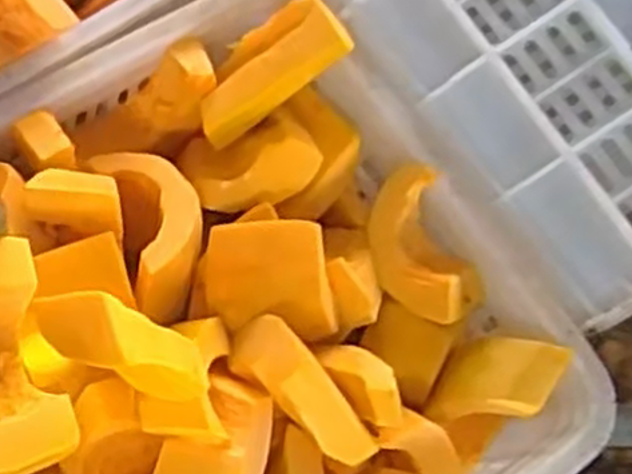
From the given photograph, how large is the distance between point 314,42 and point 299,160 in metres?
0.071

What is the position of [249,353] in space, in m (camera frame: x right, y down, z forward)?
(-0.039, 0.066, 0.551)

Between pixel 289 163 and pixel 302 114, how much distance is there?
6.5 centimetres

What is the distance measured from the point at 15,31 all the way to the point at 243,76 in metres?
0.142

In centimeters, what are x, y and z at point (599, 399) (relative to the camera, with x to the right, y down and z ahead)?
(15.9, 9.5, 60.8)

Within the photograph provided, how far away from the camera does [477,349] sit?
613mm

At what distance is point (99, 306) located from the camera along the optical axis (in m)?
0.457

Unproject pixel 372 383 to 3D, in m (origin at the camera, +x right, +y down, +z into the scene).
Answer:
(0.029, 0.082, 0.554)

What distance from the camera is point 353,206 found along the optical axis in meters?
0.662

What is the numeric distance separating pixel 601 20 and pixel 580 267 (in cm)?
15.4

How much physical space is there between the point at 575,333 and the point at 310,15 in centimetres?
24.5

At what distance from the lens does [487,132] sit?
638mm

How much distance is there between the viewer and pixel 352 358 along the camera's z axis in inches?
22.81

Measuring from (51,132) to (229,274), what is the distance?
0.135 m

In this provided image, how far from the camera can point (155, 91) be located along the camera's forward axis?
62.1 cm

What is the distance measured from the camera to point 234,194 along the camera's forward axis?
1.979 feet

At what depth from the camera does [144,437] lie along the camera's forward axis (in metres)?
0.579

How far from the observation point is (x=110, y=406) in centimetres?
53.1
